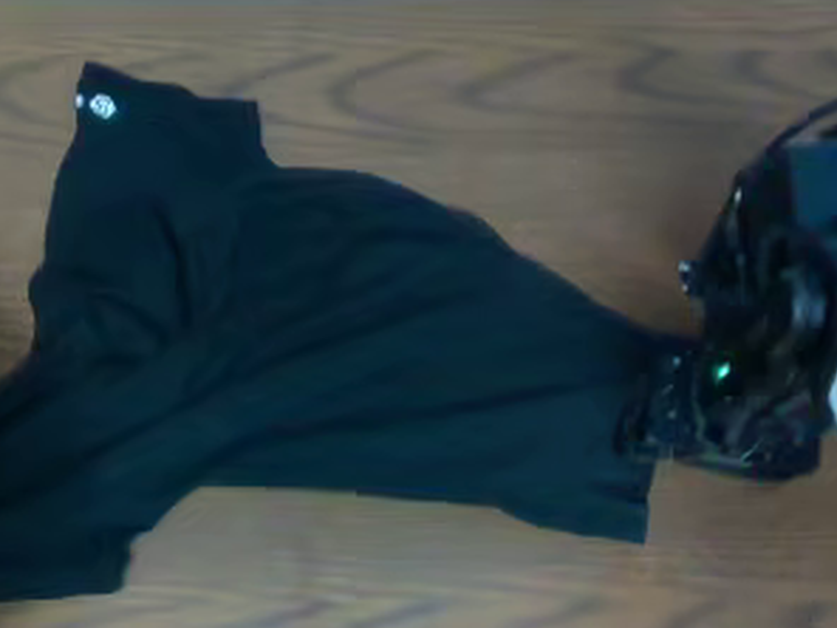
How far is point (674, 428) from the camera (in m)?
0.713
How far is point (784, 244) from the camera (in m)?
0.616
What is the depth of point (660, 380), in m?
0.719
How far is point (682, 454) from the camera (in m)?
0.730
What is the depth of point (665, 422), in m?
0.713
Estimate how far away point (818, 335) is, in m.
0.563
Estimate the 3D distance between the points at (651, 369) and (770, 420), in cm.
7.4
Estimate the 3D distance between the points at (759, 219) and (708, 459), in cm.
14.3
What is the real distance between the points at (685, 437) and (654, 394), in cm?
2.9
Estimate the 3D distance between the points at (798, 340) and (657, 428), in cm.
14.8
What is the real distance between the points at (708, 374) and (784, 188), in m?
0.112
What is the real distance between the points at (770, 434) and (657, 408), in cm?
6.1
